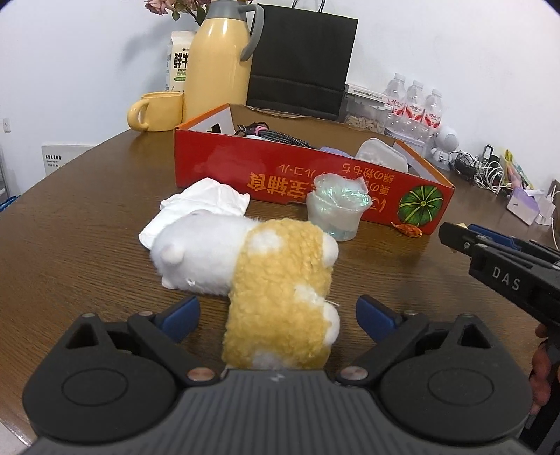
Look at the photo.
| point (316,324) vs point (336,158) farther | point (336,158) |
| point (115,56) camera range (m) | 0.60 |
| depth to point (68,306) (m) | 0.14 |
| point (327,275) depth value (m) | 0.14 |
